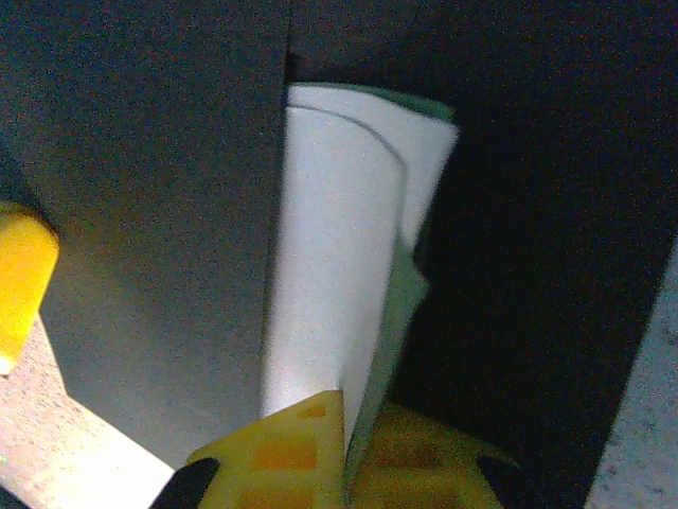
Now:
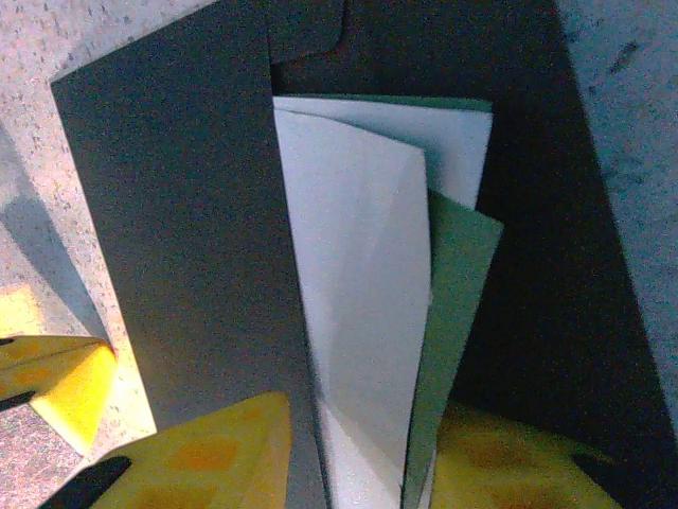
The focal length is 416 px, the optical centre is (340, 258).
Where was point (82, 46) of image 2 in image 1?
out of view
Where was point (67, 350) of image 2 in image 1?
out of view
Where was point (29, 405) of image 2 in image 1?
out of view
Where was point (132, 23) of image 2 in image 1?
out of view
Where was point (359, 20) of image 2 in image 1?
moved
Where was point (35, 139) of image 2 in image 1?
out of view
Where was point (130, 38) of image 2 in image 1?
out of view
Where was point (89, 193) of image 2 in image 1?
out of view
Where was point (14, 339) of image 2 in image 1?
out of view
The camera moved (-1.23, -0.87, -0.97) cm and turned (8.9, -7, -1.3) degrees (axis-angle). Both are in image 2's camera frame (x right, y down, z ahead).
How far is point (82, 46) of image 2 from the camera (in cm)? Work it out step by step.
In image 1: out of view, so can't triangulate
Depth ≈ 12.0 cm
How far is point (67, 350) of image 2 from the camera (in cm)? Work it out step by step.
In image 1: out of view, so can't triangulate
Depth ≈ 16.6 cm
